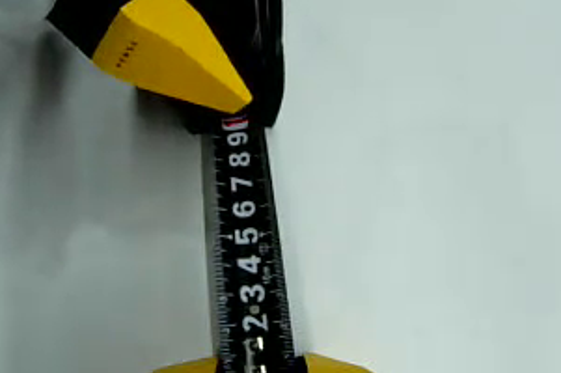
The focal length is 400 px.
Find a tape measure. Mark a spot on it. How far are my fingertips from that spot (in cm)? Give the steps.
Where the fingertips would meet: pixel (273, 342), depth ≈ 12.5 cm
Tape measure: pixel (254, 340), depth ≈ 11.1 cm
Forward = object depth − fingertip depth = 11.1 − 12.5 = -1.4 cm
Right of the fingertips ≈ -0.6 cm
Down from the fingertips ≈ -0.8 cm
Distance = √(forward² + right² + down²) = √((-1.4)² + (-0.6)² + (-0.8)²) = 1.7 cm
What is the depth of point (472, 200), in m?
0.15
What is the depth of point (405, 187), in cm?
15.3
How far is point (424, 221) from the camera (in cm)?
14.6
